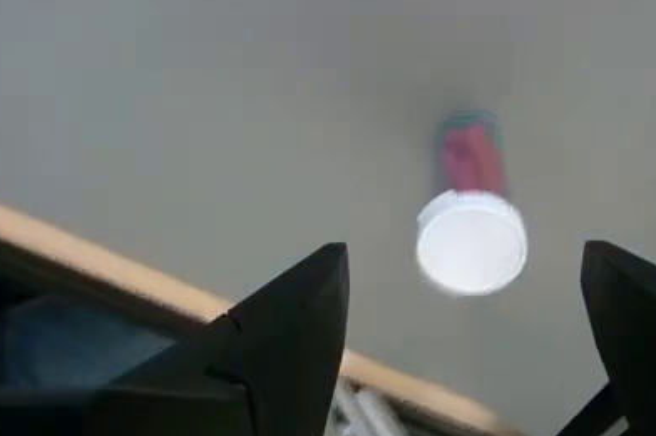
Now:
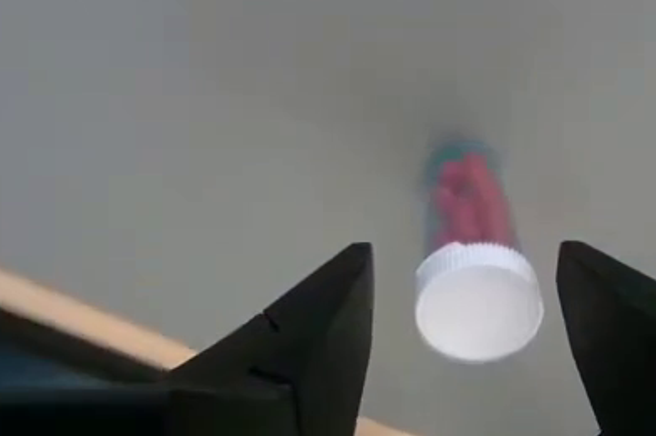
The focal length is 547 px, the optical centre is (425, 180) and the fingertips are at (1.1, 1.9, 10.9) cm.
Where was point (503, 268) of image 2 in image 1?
[493, 212]
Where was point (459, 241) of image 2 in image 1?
[454, 190]
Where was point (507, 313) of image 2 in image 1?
[501, 248]
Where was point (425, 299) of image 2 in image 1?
[425, 238]
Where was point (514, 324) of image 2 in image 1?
[506, 260]
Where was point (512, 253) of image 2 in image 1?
[502, 201]
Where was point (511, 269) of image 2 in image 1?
[500, 213]
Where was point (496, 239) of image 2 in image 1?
[488, 189]
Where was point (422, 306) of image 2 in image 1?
[423, 244]
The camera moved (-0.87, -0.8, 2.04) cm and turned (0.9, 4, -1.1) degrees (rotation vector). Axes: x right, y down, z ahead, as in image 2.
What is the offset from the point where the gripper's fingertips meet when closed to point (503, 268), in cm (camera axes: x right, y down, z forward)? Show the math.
Match in image 1: (493, 212)
Lens distortion: small
Corrected for the turn = (493, 212) rotated by (-0.9, -4, 1.1) degrees = (454, 221)
Disparity in x = 454 - 503 = -49 px
Pixels from centre = 454 - 425 = 29 px
Depth = (focal length * move right - pixels from centre * move ahead) / disparity = (547 * (-0.87) - 29 * 2.04) / (-49) = (-475.89 - 59.16) / (-49) = -535.05 / (-49) = 10.9 cm
Right of the camera = (x - centre x) * depth / focal length = (503 - 425) * 10.9 / 547 = 1.6 cm
Down from the camera = (y - centre y) * depth / focal length = (268 - 180) * 10.9 / 547 = 1.8 cm
Offset = (right, down, depth) - fingertips = (1.6, 1.8, 10.9) - (1.1, 1.9, 10.9) = (0.5, -0.1, 0.0) cm
Between the fingers? yes
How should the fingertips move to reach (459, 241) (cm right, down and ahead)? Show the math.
Match in image 1: (454, 190)
Lens distortion: small
Corrected for the turn = (454, 190) rotated by (-0.9, -4, 1.1) degrees = (416, 199)
Disparity in x = 416 - 459 = -43 px
Pixels from centre = 416 - 425 = -9 px
Depth = (focal length * move right - pixels from centre * move ahead) / disparity = (547 * (-0.87) - (-9) * 2.04) / (-43) = (-475.89 - (-18.36)) / (-43) = -457.53 / (-43) = 10.6 cm
Right of the camera = (x - centre x) * depth / focal length = (459 - 425) * 10.6 / 547 = 0.7 cm
Down from the camera = (y - centre y) * depth / focal length = (241 - 180) * 10.6 / 547 = 1.2 cm
Offset = (right, down, depth) - fingertips = (0.7, 1.2, 10.6) - (1.1, 1.9, 10.9) = (-0.4, -0.7, -0.3) cm
Between the fingers? yes
